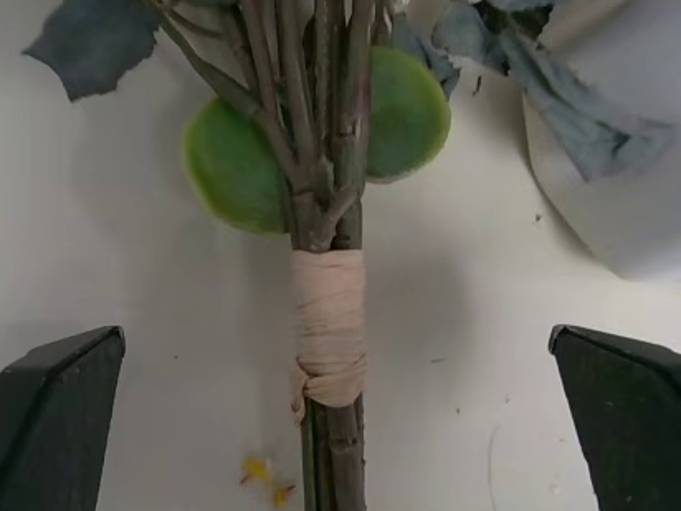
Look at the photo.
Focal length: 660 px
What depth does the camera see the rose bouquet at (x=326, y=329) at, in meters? 0.103
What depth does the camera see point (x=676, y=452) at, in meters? 0.076
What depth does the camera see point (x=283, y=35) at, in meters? 0.102
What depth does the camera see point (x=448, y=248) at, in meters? 0.143
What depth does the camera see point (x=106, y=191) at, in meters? 0.120
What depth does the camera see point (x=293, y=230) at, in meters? 0.105
